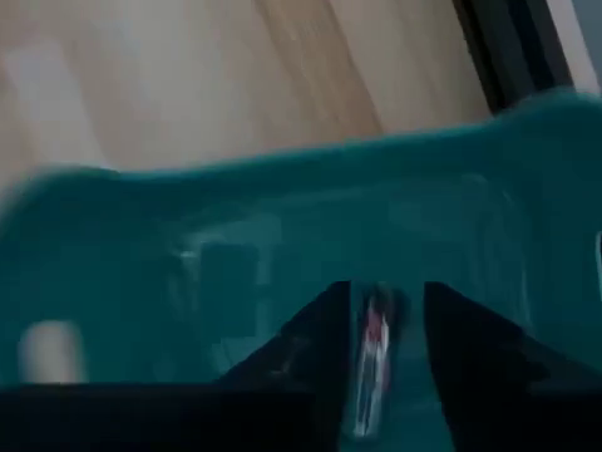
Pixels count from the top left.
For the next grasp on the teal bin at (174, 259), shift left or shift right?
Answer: The teal bin at (174, 259)? left.
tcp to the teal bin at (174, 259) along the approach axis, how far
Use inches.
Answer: Close to 1 inch.
